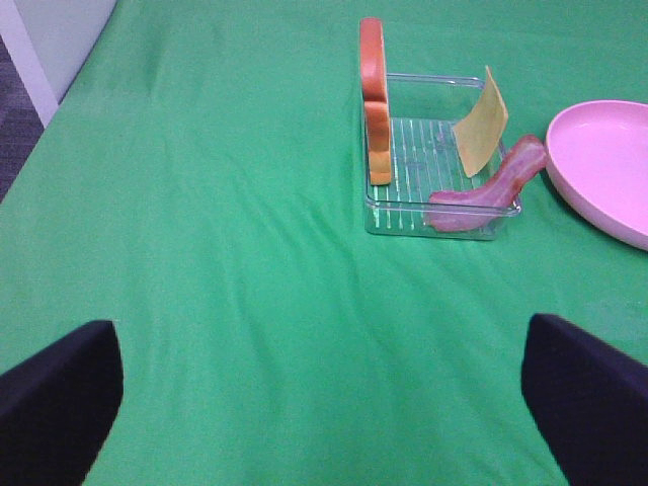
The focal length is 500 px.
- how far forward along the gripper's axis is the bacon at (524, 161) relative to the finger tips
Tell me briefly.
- The bacon at (524, 161): 12.4 inches.
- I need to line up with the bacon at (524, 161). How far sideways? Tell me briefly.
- 7.0 inches to the right or so.
